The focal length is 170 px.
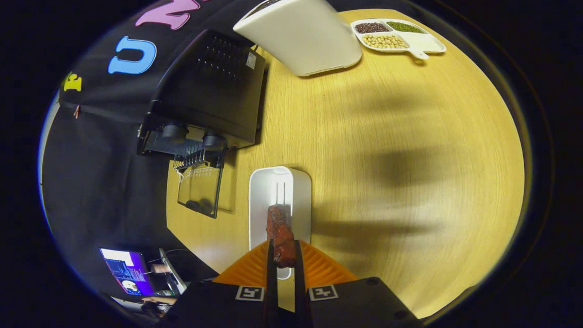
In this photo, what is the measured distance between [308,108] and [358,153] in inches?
4.46

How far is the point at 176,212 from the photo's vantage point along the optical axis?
62.3cm

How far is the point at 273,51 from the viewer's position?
192 mm

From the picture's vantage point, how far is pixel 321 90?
0.798 feet

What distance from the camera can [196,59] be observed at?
0.178 metres

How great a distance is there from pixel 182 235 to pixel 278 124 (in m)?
0.684

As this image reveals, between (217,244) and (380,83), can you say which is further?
(217,244)

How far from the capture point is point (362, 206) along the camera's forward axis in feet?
0.631

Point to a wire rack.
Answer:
[195, 159]

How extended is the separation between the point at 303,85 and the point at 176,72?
20.8cm

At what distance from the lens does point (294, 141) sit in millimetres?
263

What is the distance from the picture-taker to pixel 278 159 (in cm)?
27.8

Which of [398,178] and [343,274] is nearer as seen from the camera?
[343,274]

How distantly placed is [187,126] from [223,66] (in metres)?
0.133

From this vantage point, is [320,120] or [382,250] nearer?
[382,250]

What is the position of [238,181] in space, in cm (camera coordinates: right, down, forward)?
(-10.9, 4.0, 33.4)

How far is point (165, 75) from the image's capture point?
0.482ft

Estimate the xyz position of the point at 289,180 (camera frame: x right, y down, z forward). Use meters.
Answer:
(-0.003, 0.028, 0.246)
